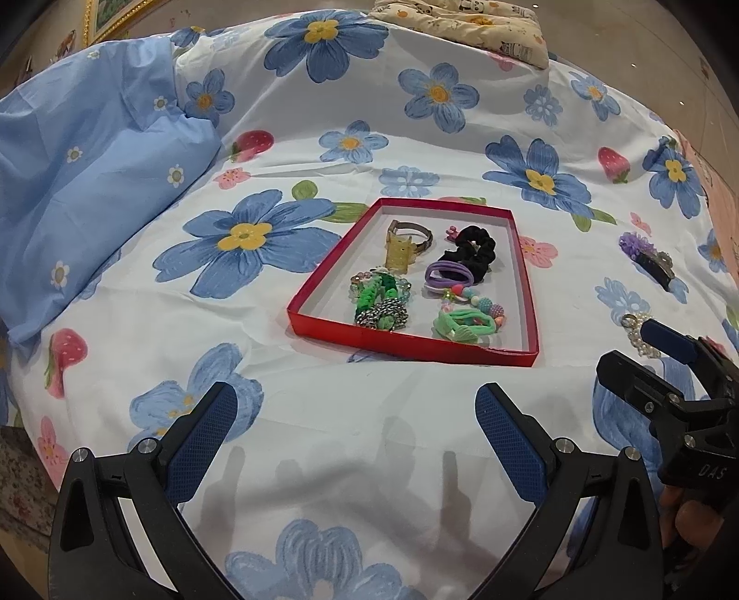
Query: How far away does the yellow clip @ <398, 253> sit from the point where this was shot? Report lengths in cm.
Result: 31.3 cm from the camera.
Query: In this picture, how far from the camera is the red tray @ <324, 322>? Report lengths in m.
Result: 0.231 m or so.
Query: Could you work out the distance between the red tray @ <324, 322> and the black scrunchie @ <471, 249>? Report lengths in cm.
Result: Straight line: 19.7 cm.
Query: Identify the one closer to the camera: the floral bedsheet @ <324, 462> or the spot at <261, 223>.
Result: The floral bedsheet @ <324, 462>, I think.
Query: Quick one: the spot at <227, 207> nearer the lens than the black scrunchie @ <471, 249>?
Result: no
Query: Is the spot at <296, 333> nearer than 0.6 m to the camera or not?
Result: yes
